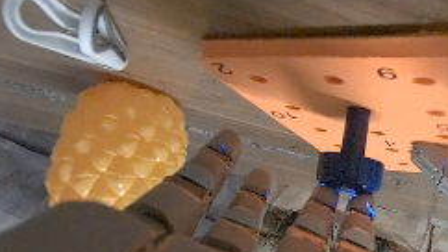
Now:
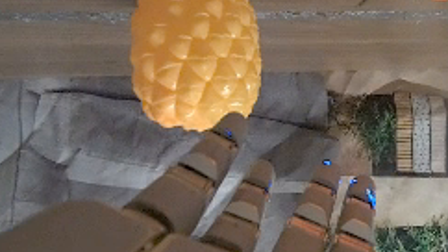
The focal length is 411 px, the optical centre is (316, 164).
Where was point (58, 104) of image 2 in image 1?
out of view
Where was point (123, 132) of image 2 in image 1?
[33, 189]
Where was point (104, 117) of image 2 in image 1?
[19, 168]
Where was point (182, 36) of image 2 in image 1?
[107, 151]
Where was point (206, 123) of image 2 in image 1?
hidden
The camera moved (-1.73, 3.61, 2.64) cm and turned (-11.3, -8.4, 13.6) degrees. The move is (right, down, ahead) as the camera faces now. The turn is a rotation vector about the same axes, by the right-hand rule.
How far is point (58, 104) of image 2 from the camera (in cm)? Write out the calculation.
Same point in image 1: out of view, so can't triangulate
Estimated depth ≈ 56.4 cm
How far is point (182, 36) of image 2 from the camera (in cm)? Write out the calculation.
Same point in image 1: (107, 151)
Lens distortion: small, but non-square pixels can throw off triangulation
Estimated depth ≈ 23.6 cm
